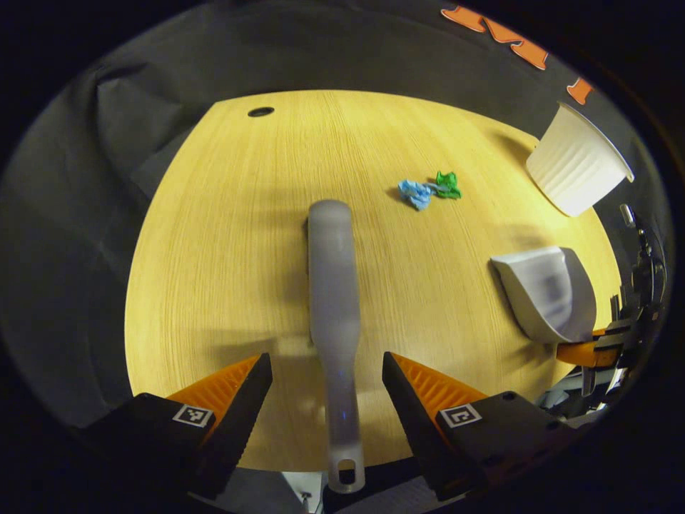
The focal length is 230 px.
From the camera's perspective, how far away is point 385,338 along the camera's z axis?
0.207m

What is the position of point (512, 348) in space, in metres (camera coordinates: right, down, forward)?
(0.219, 0.128, 0.207)

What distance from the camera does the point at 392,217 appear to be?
269mm

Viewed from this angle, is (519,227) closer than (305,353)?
No

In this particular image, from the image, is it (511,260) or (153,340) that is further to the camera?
(511,260)

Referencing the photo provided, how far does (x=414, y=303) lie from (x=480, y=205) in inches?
8.39

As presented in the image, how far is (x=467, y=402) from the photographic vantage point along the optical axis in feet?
0.247

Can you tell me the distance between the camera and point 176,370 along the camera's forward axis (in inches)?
6.30

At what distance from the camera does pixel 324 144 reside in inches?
12.68

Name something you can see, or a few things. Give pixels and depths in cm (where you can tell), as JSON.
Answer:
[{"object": "white ribbed bin", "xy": [577, 170]}, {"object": "dustpan", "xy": [546, 293]}, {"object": "desk", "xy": [214, 271], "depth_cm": 21.3}, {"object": "blue scrap", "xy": [417, 193], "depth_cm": 27.3}, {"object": "broom", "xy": [333, 313]}, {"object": "green scrap", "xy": [449, 184], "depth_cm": 29.3}]

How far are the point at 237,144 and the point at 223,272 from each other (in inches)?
10.08

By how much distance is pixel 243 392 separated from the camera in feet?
0.287

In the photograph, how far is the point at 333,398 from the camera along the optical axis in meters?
0.125

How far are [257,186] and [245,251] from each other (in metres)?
0.107

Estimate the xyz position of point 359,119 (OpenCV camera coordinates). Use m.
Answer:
(0.038, -0.305, 0.371)

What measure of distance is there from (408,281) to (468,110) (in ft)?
2.342

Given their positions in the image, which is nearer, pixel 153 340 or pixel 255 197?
pixel 153 340

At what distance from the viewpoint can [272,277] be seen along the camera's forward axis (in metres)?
0.220
